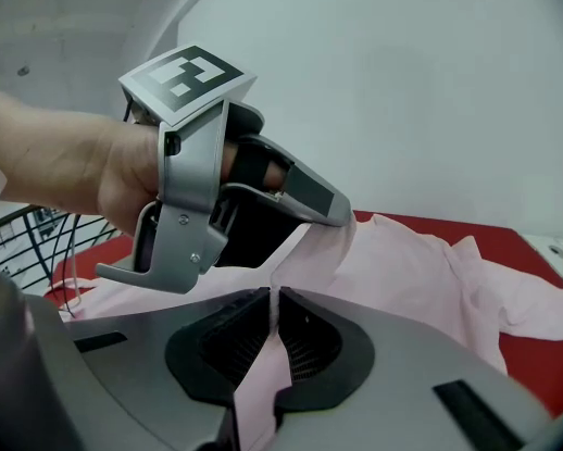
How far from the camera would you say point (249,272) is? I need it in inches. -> 10.0 inches
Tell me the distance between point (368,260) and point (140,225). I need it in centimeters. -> 30.6 centimeters
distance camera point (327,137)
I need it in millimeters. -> 468 millimeters
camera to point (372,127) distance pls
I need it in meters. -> 0.388 meters
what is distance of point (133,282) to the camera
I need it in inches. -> 3.1 inches
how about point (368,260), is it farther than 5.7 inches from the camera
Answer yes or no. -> yes
